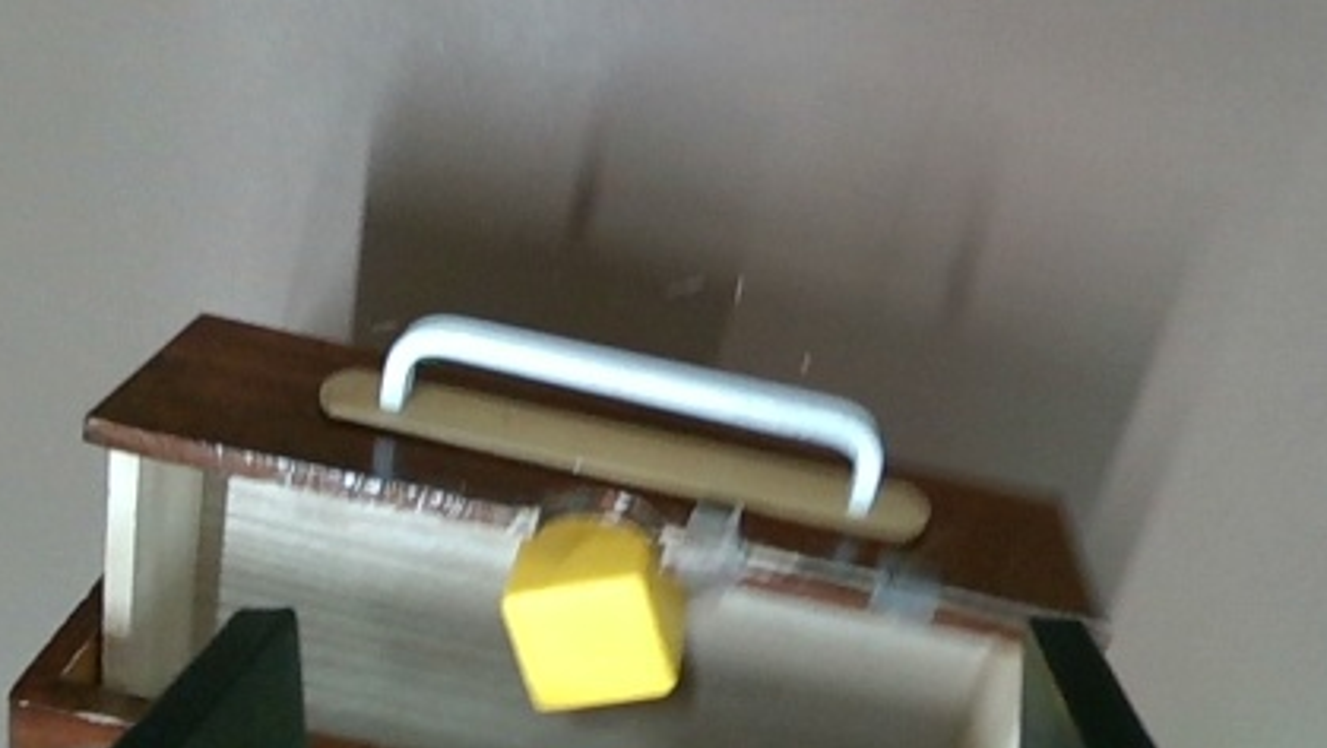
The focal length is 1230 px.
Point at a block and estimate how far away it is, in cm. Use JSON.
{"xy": [596, 616], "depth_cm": 41.6}
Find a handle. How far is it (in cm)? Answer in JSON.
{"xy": [628, 385], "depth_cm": 40.6}
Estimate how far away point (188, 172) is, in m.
0.55
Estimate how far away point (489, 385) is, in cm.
44.4
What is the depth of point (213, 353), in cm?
42.6
